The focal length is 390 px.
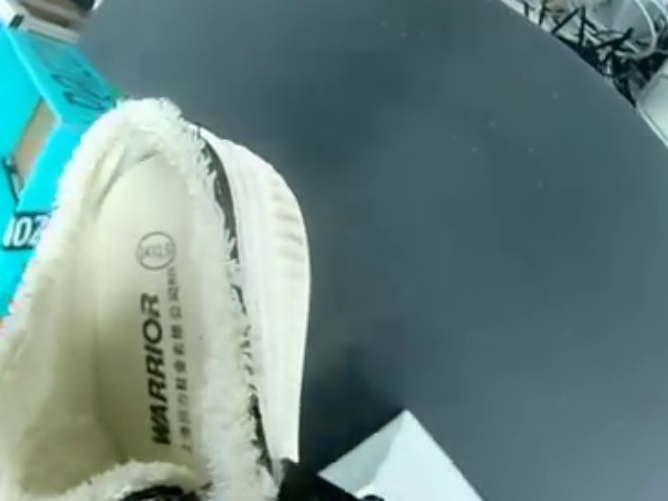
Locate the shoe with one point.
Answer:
[151, 426]

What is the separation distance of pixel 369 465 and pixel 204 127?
1.242ft

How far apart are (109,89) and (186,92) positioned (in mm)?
139

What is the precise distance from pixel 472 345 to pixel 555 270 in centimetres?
9.8

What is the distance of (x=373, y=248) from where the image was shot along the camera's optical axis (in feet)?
1.13

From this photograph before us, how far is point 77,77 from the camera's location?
0.40 metres

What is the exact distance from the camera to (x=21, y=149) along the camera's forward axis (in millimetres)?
554

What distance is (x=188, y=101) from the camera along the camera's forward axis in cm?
42.3

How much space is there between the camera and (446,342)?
0.32 m

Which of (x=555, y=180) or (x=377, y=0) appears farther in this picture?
(x=377, y=0)

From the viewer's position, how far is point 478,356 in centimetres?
30.7

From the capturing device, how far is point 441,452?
0.30 meters

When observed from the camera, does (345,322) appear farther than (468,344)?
Yes

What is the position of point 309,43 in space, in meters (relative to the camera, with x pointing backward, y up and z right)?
(-0.375, 0.225, -0.017)

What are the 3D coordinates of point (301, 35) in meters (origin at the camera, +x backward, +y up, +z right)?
(-0.378, 0.237, -0.024)

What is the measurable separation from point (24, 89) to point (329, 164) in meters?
0.59

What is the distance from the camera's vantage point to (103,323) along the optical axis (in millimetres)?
94

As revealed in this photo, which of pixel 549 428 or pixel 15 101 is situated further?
pixel 15 101
